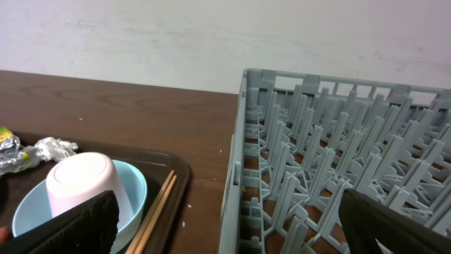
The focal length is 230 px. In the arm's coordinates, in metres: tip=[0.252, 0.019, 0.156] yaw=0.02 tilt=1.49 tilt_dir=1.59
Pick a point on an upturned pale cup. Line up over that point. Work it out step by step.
Upturned pale cup: at (77, 179)
Going straight down, the gripper lands: below the picture
Offset right in the picture ≈ -0.129 m
Offset up in the picture ≈ 0.090 m
Picture right, in the arm's axes = (cos(yaw), sin(yaw)) = (cos(0.02), sin(0.02)) = (1.000, 0.020)
Picture up, in the arm's axes = (-sin(yaw), cos(yaw)) = (-0.020, 1.000)
Move = offset right * picture right + offset up * picture up = -0.129 * (1.000, 0.020) + 0.090 * (-0.020, 1.000) = (-0.131, 0.087) m
New position = tip + move = (0.252, 0.019) + (-0.131, 0.087) = (0.121, 0.106) m
Length of the move = sqrt((-0.131)^2 + 0.087^2) = 0.157 m
Lined up before the move (within 0.02 m)? 0.157 >= 0.02, so no
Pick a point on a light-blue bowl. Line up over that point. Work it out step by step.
Light-blue bowl: at (134, 190)
Going straight down, the gripper lands: below the picture
Offset right in the picture ≈ -0.100 m
Offset up in the picture ≈ 0.130 m
Picture right, in the arm's axes = (cos(yaw), sin(yaw)) = (cos(0.02), sin(0.02)) = (1.000, 0.020)
Picture up, in the arm's axes = (-sin(yaw), cos(yaw)) = (-0.020, 1.000)
Move = offset right * picture right + offset up * picture up = -0.100 * (1.000, 0.020) + 0.130 * (-0.020, 1.000) = (-0.103, 0.128) m
New position = tip + move = (0.252, 0.019) + (-0.103, 0.128) = (0.149, 0.147) m
Length of the move = sqrt((-0.103)^2 + 0.128^2) = 0.164 m
Lined up before the move (within 0.02 m)? 0.164 >= 0.02, so no
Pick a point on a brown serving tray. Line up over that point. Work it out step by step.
Brown serving tray: at (182, 173)
Going straight down, the gripper lands: below the picture
Offset right in the picture ≈ -0.056 m
Offset up in the picture ≈ 0.202 m
Picture right, in the arm's axes = (cos(yaw), sin(yaw)) = (cos(0.02), sin(0.02)) = (1.000, 0.020)
Picture up, in the arm's axes = (-sin(yaw), cos(yaw)) = (-0.020, 1.000)
Move = offset right * picture right + offset up * picture up = -0.056 * (1.000, 0.020) + 0.202 * (-0.020, 1.000) = (-0.060, 0.201) m
New position = tip + move = (0.252, 0.019) + (-0.060, 0.201) = (0.192, 0.220) m
Length of the move = sqrt((-0.060)^2 + 0.201^2) = 0.210 m
Lined up before the move (within 0.02 m)? 0.210 >= 0.02, so no
